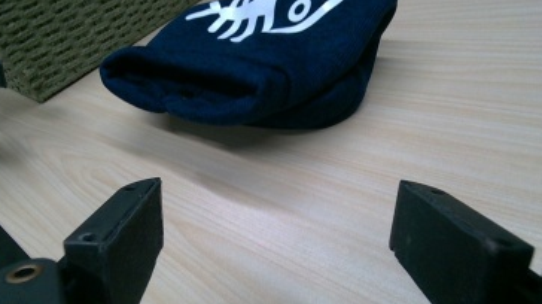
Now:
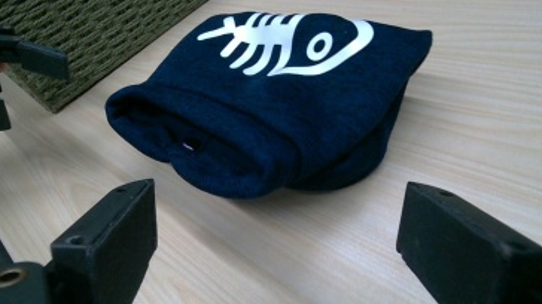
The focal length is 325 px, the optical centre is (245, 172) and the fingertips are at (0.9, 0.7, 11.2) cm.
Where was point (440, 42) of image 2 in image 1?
[403, 18]
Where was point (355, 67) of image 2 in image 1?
[332, 19]
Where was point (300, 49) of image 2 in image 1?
[281, 16]
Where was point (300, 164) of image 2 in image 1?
[289, 87]
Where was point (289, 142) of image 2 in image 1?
[278, 70]
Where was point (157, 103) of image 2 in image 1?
[151, 59]
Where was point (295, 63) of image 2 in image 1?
[278, 26]
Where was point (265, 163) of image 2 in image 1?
[258, 81]
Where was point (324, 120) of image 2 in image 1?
[308, 57]
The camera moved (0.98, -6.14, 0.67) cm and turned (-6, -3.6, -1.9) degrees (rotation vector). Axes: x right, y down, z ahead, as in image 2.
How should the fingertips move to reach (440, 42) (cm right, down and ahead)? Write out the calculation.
Match in image 1: (403, 18)
Lens distortion: small
Corrected for the turn = (403, 18) rotated by (6, 3.6, 1.9) degrees = (446, -26)
Shift in y = -26 - 42 = -68 px
Pixels from centre = -26 - 172 = -198 px
Depth = (focal length · move down - pixels from centre · move ahead) / shift = (325 · (-6.14) - (-198) · 0.67) / (-68) = (-1995.5 - (-132.66)) / (-68) = -1862.84 / (-68) = 27.4 cm
Right of the camera ≈ 16.6 cm
Down from the camera ≈ -11.1 cm
From the fingertips = (right, down, depth) - fingertips = (16.6, -11.1, 27.4) - (0.9, 0.7, 11.2) = (15.7, -11.8, 16.2) cm
Would the fingertips close on that exact spot? no
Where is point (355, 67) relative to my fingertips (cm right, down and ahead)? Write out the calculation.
Match in image 1: (332, 19)
Lens distortion: small
Corrected for the turn = (332, 19) rotated by (6, 3.6, 1.9) degrees = (366, -25)
Shift in y = -25 - 67 = -92 px
Pixels from centre = -25 - 172 = -197 px
Depth = (focal length · move down - pixels from centre · move ahead) / shift = (325 · (-6.14) - (-197) · 0.67) / (-92) = (-1995.5 - (-131.99)) / (-92) = -1863.51 / (-92) = 20.3 cm
Right of the camera = (x - centre x) · depth / focal length = (355 - 245) · 20.3 / 325 = 6.9 cm
Down from the camera = (y - centre y) · depth / focal length = (67 - 172) · 20.3 / 325 = -6.6 cm
From the fingertips = (right, down, depth) - fingertips = (6.9, -6.6, 20.3) - (0.9, 0.7, 11.2) = (6.0, -7.3, 9.1) cm
Would the fingertips close on that exact spot? no
